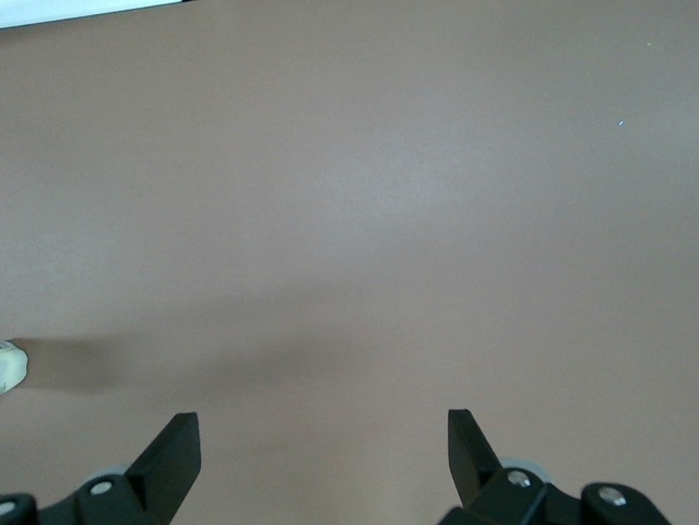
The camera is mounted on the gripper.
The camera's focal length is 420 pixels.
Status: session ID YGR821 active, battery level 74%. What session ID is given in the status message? The session ID given is YGR821.
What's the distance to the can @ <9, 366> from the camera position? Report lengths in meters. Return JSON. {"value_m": 0.583}
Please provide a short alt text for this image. A robot gripper faces a nearly empty, plain surface.
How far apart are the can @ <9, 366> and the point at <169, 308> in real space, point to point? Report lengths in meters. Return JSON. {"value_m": 0.224}
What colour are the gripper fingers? Black
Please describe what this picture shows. The picture shows a mostly bare, beige-grey surface with two black gripper fingers at the bottom edge, part of a whitish object at the left edge and a pale strip in the top-left corner.
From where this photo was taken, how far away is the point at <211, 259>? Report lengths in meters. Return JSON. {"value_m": 0.623}
